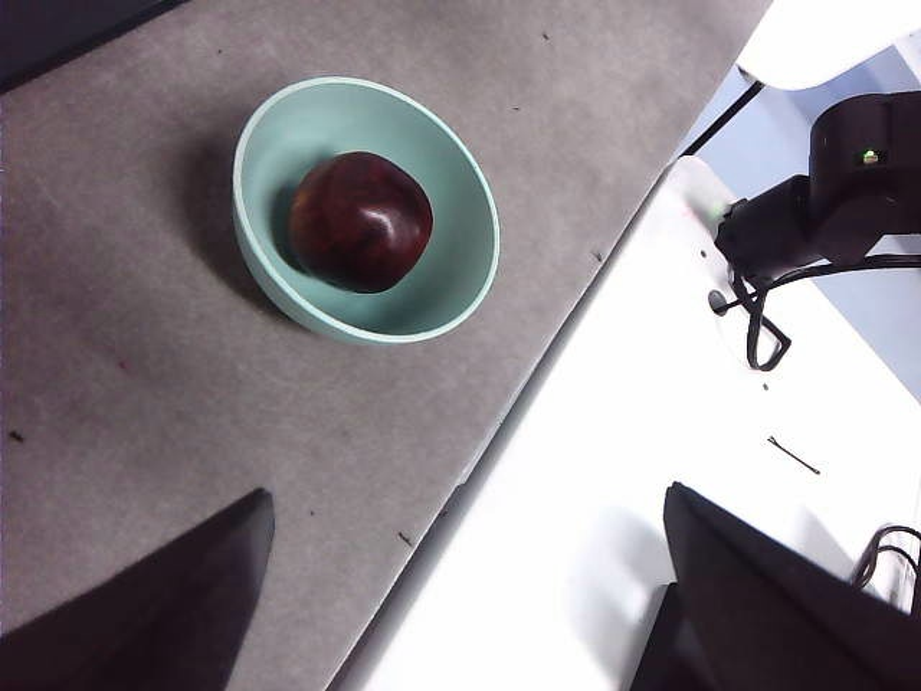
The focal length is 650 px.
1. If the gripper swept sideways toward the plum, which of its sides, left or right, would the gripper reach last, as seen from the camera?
left
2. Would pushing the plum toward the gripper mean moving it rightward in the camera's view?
yes
